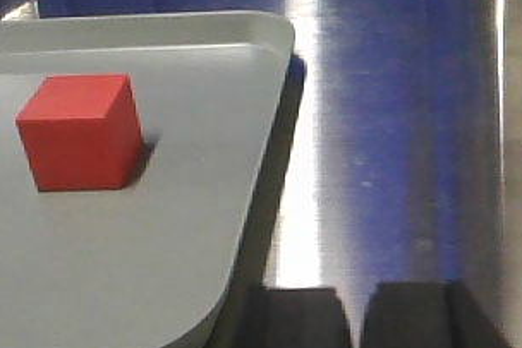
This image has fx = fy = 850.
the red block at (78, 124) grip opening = 48 mm
